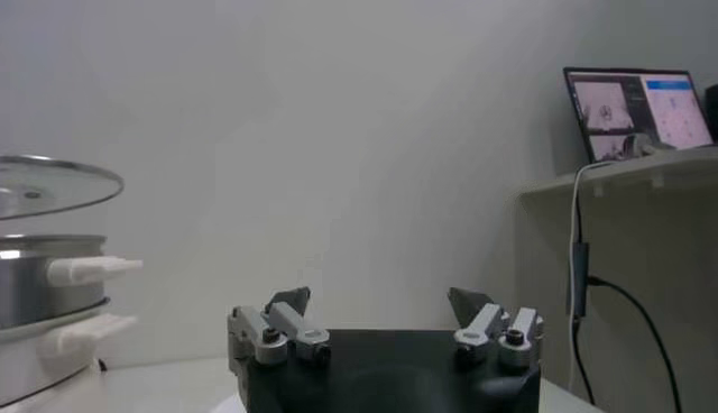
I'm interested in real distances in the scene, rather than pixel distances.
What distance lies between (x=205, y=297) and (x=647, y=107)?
1.092m

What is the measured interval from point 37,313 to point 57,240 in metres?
0.060

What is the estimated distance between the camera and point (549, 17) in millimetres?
917

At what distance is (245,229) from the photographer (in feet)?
2.314

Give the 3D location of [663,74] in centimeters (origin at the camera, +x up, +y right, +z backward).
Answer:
(35.0, 77.3, -94.9)

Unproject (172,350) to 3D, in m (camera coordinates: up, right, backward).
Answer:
(-0.246, -0.336, -0.650)

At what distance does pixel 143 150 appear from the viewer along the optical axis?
2.228ft

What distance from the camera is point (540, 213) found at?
0.856 meters

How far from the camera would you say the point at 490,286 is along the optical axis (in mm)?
810

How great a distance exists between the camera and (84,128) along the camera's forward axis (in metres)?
0.662

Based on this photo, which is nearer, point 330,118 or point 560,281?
point 330,118

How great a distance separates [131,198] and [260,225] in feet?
0.762

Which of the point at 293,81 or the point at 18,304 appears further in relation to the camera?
the point at 293,81

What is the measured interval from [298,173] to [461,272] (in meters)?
0.400

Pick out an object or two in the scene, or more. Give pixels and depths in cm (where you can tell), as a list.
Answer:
- glass cover (54, 186)
- steamer (39, 286): 29.9 cm
- laptop (637, 113): 88.7 cm

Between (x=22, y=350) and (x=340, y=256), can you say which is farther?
(x=340, y=256)

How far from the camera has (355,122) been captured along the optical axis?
775 mm

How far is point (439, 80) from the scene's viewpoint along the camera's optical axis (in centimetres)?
83.0
